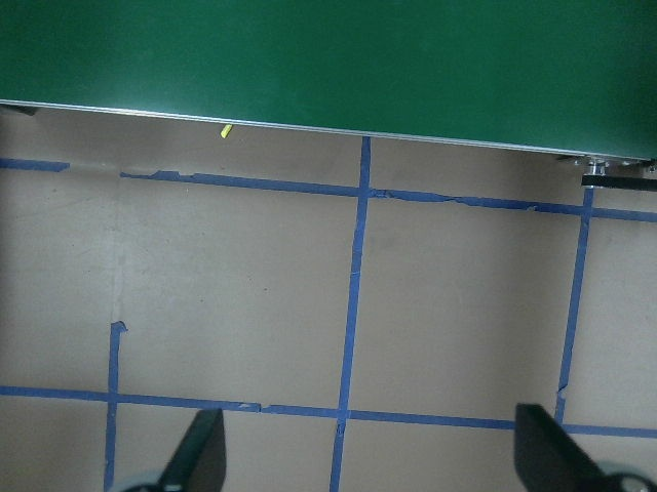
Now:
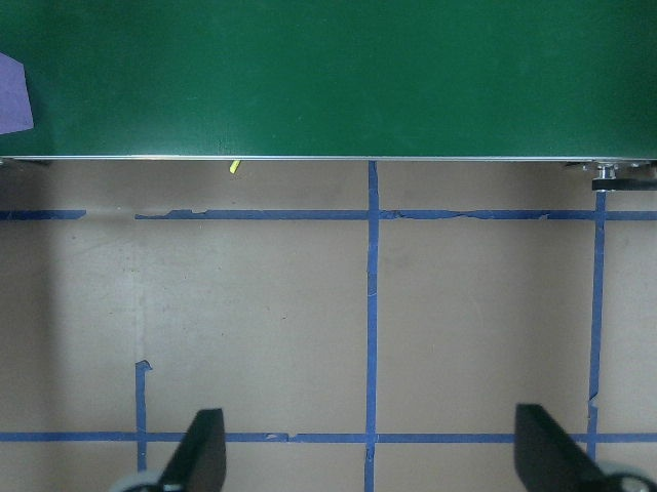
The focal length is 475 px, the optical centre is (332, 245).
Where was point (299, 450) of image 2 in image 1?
[270, 421]
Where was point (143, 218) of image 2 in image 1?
[128, 177]
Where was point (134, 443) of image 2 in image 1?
[105, 403]
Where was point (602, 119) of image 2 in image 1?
[598, 115]
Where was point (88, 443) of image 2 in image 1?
[57, 400]
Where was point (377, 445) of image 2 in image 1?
[348, 421]
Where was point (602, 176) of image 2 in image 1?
[592, 172]
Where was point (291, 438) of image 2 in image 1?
[263, 408]
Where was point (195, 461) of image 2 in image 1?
on the gripper
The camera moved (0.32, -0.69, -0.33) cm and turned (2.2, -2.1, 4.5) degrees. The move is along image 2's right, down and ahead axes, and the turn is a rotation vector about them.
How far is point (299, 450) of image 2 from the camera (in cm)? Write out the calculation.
Same point in image 1: (270, 421)
Lens distortion: small
Without the rotation = (270, 421) rotated by (-2.2, 2.1, -4.5) degrees = (302, 445)
Parallax in y = 445 - 450 = -5 px, too small to triangulate
Depth ≈ 51.2 cm
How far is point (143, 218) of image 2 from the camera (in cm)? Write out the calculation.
Same point in image 1: (128, 177)
Lens distortion: small
Without the rotation = (128, 177) rotated by (-2.2, 2.1, -4.5) degrees = (145, 212)
Parallax in y = 212 - 218 = -6 px, too small to triangulate
Depth ≈ 49.9 cm
